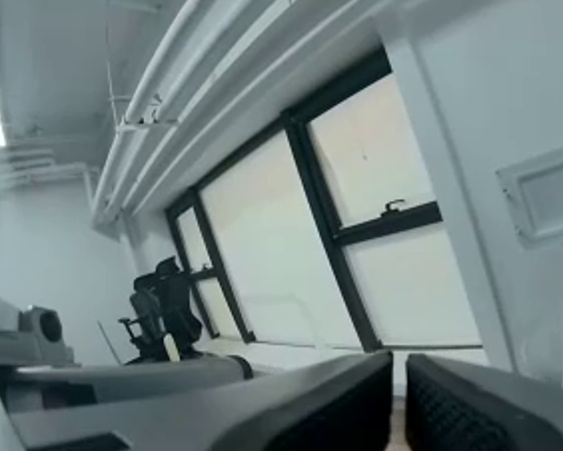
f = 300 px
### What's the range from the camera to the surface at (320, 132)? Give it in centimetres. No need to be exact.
approx. 180 centimetres

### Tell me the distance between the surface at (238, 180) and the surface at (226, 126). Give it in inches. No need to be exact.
approx. 26 inches

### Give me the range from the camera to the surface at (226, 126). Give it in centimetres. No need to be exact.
approx. 204 centimetres

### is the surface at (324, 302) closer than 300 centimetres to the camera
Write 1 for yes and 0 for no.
1

